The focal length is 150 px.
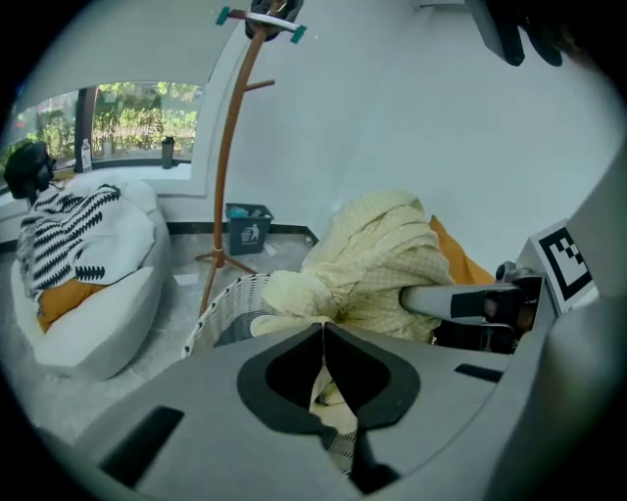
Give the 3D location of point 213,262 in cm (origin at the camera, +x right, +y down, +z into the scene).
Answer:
(-43.6, 5.1, 54.7)

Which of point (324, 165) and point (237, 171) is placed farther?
point (324, 165)

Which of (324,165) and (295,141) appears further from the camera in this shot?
(324,165)

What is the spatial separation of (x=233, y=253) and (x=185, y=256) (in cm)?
27.8

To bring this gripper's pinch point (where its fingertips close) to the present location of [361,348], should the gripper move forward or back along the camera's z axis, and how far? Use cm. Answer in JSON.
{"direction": "back", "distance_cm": 4.4}

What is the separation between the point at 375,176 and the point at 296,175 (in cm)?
53.5

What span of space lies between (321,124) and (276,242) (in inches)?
34.36

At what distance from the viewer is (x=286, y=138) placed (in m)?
0.74

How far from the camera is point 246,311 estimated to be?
36.9 centimetres

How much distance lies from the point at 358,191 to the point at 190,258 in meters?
1.16

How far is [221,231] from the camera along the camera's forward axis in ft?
1.66

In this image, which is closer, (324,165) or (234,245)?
(234,245)

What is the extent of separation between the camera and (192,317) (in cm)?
47.8

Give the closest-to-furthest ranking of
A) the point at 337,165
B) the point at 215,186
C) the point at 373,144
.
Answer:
the point at 215,186, the point at 373,144, the point at 337,165

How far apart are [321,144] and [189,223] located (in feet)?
3.26

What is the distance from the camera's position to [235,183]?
76.5 cm

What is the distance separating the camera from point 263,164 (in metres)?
0.78

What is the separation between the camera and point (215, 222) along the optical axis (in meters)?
0.47

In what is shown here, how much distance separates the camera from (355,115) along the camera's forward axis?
793 millimetres

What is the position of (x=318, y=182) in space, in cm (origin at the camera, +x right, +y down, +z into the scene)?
(1.7, -51.0, 103.9)

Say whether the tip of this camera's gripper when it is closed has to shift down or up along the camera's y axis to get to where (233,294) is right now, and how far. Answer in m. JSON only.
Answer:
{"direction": "down", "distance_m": 0.042}

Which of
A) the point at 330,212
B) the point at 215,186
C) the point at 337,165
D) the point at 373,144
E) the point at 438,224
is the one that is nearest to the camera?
the point at 438,224

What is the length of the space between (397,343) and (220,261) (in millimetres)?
673

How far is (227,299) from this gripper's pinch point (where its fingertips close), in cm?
26.0

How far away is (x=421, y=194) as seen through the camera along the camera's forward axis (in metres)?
0.70

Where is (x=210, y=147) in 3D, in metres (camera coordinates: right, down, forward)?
(-0.554, -0.540, 0.573)

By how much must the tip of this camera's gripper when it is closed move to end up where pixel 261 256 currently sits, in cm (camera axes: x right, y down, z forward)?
(-36.5, -1.4, 80.3)
